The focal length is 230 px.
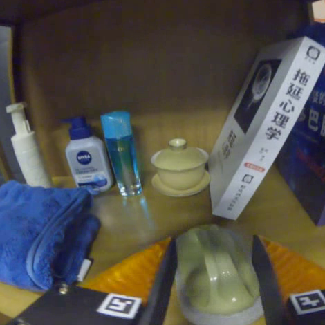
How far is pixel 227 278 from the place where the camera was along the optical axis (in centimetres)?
13.0

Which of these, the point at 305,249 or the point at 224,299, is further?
the point at 305,249

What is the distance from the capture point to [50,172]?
436 millimetres

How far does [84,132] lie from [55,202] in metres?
0.132

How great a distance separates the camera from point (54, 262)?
16.9 centimetres

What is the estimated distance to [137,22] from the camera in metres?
0.298

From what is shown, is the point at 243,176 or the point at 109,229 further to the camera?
the point at 109,229

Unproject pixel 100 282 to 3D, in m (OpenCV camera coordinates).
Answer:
(-0.033, 0.065, 0.092)

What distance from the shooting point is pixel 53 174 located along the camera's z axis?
440mm

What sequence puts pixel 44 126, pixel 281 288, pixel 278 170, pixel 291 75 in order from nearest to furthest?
pixel 281 288
pixel 291 75
pixel 278 170
pixel 44 126

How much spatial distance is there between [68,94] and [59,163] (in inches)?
6.16

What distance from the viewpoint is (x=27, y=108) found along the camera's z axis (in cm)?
37.1

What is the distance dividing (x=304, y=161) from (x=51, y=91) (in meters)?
0.425

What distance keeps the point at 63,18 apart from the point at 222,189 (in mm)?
412

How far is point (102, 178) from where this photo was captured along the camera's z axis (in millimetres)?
355

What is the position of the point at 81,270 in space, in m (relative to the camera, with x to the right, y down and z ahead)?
(-0.092, 0.127, 0.201)

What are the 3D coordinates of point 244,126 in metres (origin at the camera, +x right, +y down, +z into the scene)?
(0.097, -0.050, 0.257)

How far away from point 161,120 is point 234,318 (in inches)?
13.29

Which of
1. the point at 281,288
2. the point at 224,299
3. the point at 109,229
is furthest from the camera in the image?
the point at 109,229

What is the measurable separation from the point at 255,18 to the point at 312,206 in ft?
1.144

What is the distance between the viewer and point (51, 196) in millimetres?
256

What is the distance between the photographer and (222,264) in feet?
0.452

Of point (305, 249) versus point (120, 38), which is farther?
point (120, 38)
